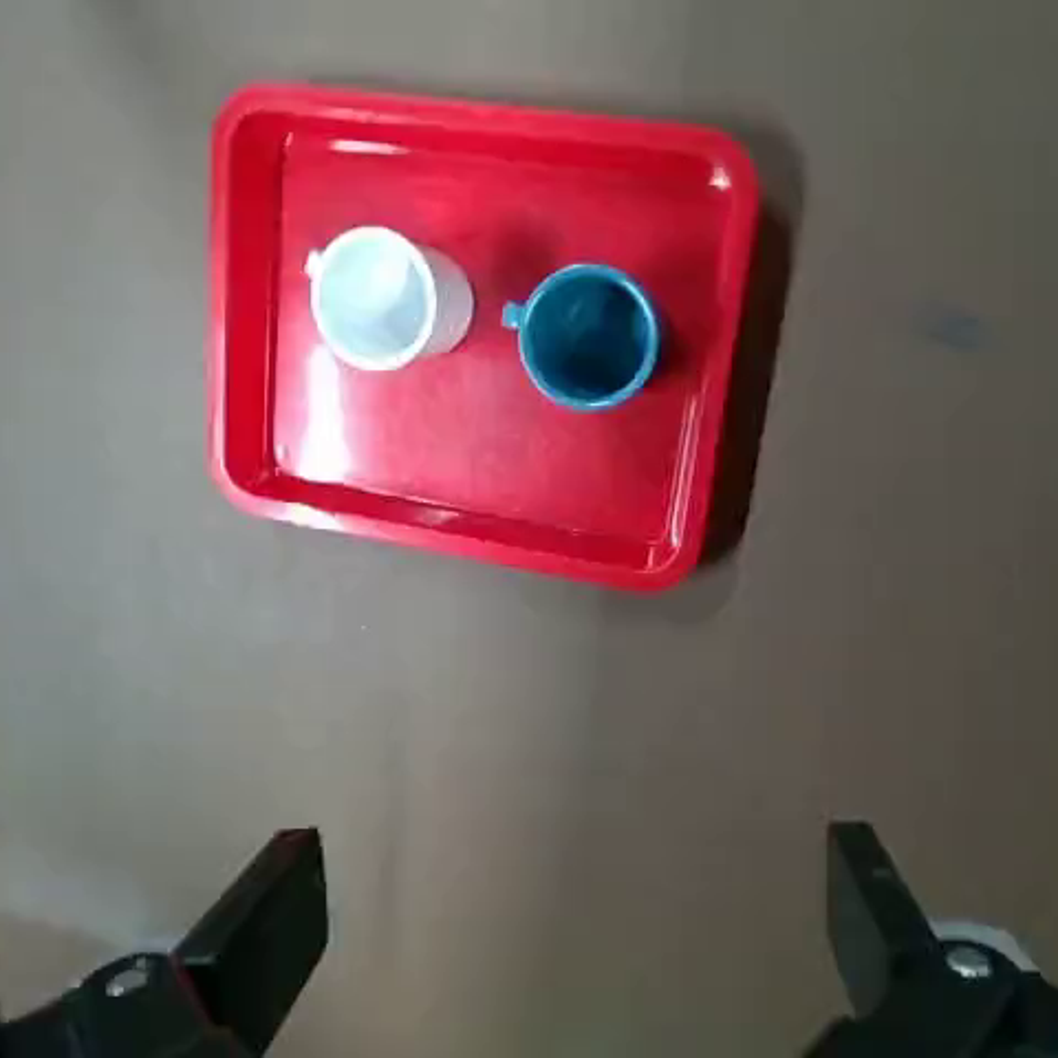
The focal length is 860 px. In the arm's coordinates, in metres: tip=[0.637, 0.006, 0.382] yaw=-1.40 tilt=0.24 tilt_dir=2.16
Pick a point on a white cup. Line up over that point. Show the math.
White cup: pixel (393, 303)
Spot straight below the gripper: (753, 490)
Gap right in the image ≈ -0.217 m
Gap up in the image ≈ 0.114 m
Image right, in the arm's axes = (cos(yaw), sin(yaw)) = (cos(-1.40), sin(-1.40)) = (0.170, -0.985)
Image up, in the arm's axes = (-sin(yaw), cos(yaw)) = (0.985, 0.170)
Move = gap right × image right + gap up × image up = -0.217 × (0.170, -0.985) + 0.114 × (0.985, 0.170) = (0.075, 0.233) m
Target = tip + move = (0.637, 0.006) + (0.075, 0.233) = (0.712, 0.239) m
Distance to move = √(0.075² + 0.233²) = 0.245 m
Lined up before moving (within 0.02 m)? 0.245 ≥ 0.02, so no
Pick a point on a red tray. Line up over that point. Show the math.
Red tray: pixel (441, 452)
Spot straight below the gripper: (753, 490)
Gap right in the image ≈ -0.203 m
Gap up in the image ≈ 0.020 m
Image right, in the arm's axes = (cos(yaw), sin(yaw)) = (cos(-1.40), sin(-1.40)) = (0.170, -0.985)
Image up, in the arm's axes = (-sin(yaw), cos(yaw)) = (0.985, 0.170)
Move = gap right × image right + gap up × image up = -0.203 × (0.170, -0.985) + 0.020 × (0.985, 0.170) = (-0.015, 0.203) m
Target = tip + move = (0.637, 0.006) + (-0.015, 0.203) = (0.622, 0.209) m
Distance to move = √((-0.015)² + 0.203²) = 0.204 m
Lined up before moving (within 0.02 m)? 0.204 ≥ 0.02, so no
